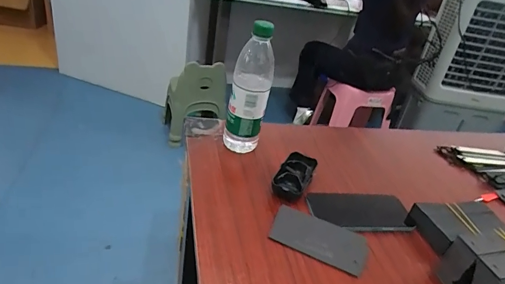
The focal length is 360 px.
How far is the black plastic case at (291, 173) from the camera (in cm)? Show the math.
Endpoints: (306, 155), (280, 198)
True size ~ 8.1 cm
Size in pixels = sqrt((306 - 280)**2 + (198 - 155)**2) = 50 px
Distance from the camera = focal length * true size / size in pixels = 360 * 8.1 / 50 = 58.3 cm
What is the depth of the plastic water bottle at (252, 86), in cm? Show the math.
Endpoints: (267, 20), (235, 153)
True size ~ 22.6 cm
Size in pixels = sqrt((267 - 235)**2 + (153 - 20)**2) = 137 px
Distance from the camera = focal length * true size / size in pixels = 360 * 22.6 / 137 = 59.4 cm
